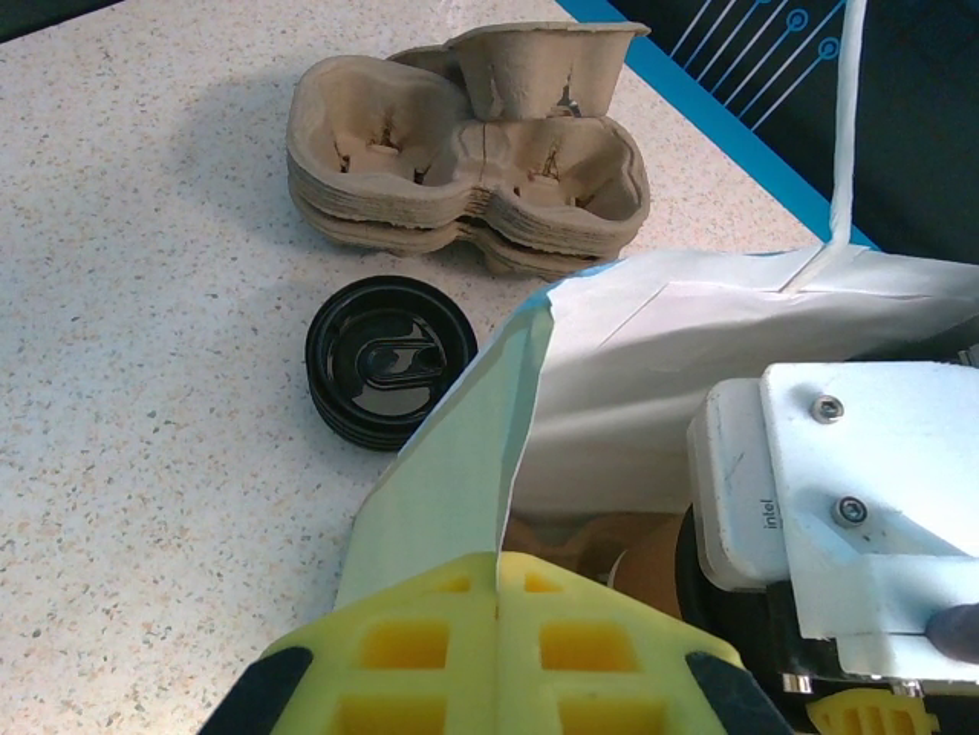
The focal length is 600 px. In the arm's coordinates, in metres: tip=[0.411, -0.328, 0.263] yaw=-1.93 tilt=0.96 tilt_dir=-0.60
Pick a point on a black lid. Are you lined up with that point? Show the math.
Black lid: pixel (389, 343)
Where the gripper would land, going straight down: (347, 631)
Gap right in the picture ≈ 0.003 m
Gap up in the picture ≈ 0.144 m
Picture right, in the arm's axes = (cos(yaw), sin(yaw)) = (cos(-1.93), sin(-1.93)) = (-0.352, -0.936)
Picture up, in the arm's axes = (-sin(yaw), cos(yaw)) = (0.936, -0.352)
Move = gap right · picture right + gap up · picture up = 0.003 · (-0.352, -0.936) + 0.144 · (0.936, -0.352) = (0.134, -0.053) m
New position = tip + move = (0.411, -0.328) + (0.134, -0.053) = (0.545, -0.381) m
Distance to move = √(0.134² + (-0.053)²) = 0.144 m
Lined up (within 0.02 m)? 0.144 ≥ 0.02, so no
